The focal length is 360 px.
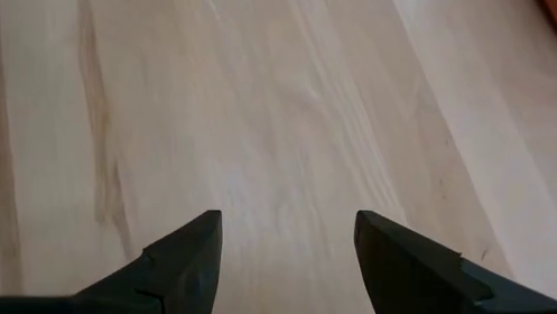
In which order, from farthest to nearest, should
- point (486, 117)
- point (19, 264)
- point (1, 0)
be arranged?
point (486, 117) → point (1, 0) → point (19, 264)

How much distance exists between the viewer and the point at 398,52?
23.0 centimetres

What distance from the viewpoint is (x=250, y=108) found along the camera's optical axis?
0.199 m

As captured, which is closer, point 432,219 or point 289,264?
point 289,264

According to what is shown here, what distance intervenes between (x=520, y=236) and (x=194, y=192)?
18.0cm

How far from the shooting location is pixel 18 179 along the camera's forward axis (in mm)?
164

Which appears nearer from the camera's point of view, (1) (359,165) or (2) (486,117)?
(1) (359,165)

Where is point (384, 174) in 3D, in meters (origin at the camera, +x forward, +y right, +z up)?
(0.202, 0.058, -0.010)

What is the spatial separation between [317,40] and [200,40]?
7.1 cm

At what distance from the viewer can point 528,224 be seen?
209 mm

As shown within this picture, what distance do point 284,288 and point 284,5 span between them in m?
0.166

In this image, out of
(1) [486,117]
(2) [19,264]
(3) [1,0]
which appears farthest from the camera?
(1) [486,117]

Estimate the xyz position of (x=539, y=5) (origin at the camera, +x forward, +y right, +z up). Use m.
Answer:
(0.267, 0.186, 0.108)

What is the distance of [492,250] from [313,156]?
109 millimetres

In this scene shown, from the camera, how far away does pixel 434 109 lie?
22.2cm

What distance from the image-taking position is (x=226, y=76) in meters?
0.202

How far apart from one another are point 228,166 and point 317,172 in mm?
48

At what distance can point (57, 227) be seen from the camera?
0.161 meters

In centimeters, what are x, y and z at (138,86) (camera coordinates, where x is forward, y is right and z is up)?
(19.0, -7.5, 3.8)

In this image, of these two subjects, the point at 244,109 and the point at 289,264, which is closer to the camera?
the point at 289,264

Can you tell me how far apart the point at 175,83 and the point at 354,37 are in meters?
0.114

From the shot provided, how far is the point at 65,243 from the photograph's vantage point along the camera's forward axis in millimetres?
160

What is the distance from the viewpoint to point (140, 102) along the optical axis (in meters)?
0.188
